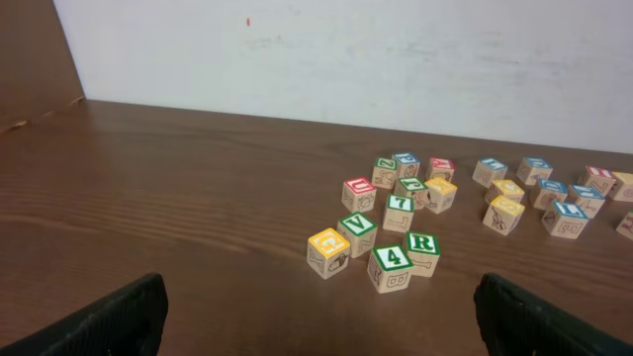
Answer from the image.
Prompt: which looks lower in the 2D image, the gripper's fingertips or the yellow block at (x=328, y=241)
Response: The gripper's fingertips.

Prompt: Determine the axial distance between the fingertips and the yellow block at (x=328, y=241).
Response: Approximately 174 mm.

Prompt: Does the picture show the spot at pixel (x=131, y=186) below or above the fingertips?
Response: Above.

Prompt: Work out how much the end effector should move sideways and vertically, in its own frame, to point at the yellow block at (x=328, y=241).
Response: 10 mm right, 114 mm down.

